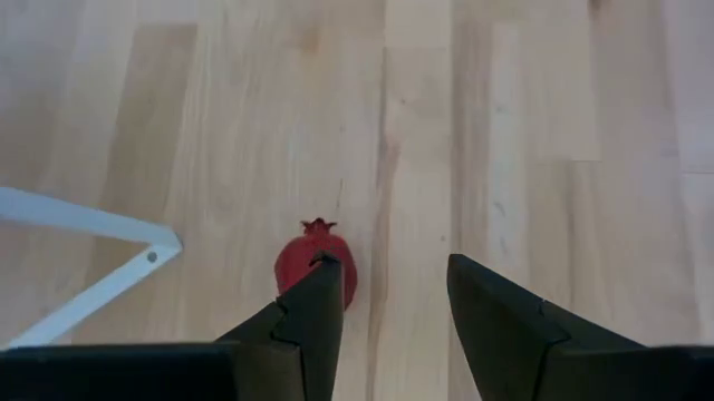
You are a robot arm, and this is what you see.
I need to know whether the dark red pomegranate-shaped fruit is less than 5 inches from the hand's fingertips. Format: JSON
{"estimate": true}
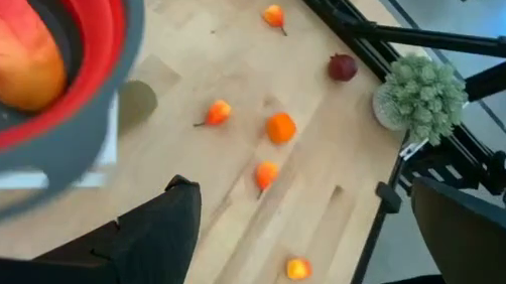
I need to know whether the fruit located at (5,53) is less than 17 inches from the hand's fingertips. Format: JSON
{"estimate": true}
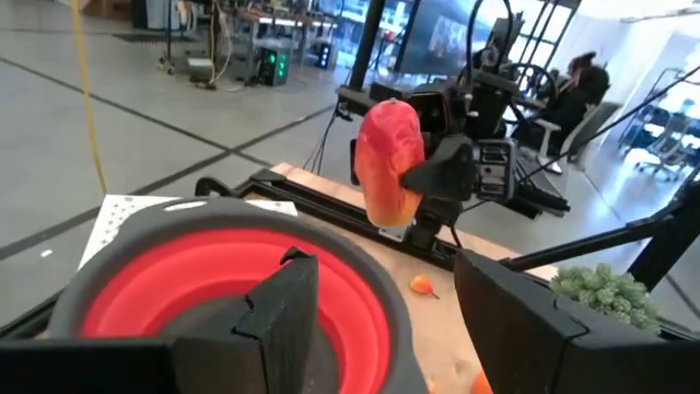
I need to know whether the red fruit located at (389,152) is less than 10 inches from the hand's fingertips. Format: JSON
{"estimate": true}
